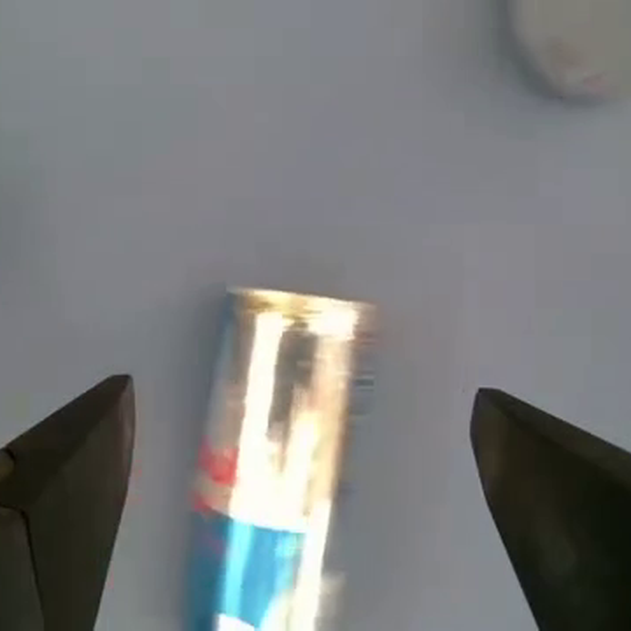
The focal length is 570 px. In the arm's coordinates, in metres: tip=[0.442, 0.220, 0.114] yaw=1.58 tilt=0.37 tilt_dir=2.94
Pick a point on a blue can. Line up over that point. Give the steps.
Blue can: at (281, 446)
Where the gripper would land: (285, 384)
Offset right in the image ≈ 0.000 m
Offset up in the image ≈ -0.017 m
Image right, in the arm's axes = (cos(yaw), sin(yaw)) = (cos(1.58), sin(1.58)) = (-0.009, 1.000)
Image up, in the arm's axes = (-sin(yaw), cos(yaw)) = (-1.000, -0.009)
Move = offset right × image right + offset up × image up = 0.000 × (-0.009, 1.000) + (-0.017) × (-1.000, -0.009) = (0.017, 0.000) m
New position = tip + move = (0.442, 0.220) + (0.017, 0.000) = (0.459, 0.220) m
Length of the move = √(0.017² + 0.000²) = 0.017 m
Lined up to begin with (within 0.02 m)? 0.017 < 0.02, so yes
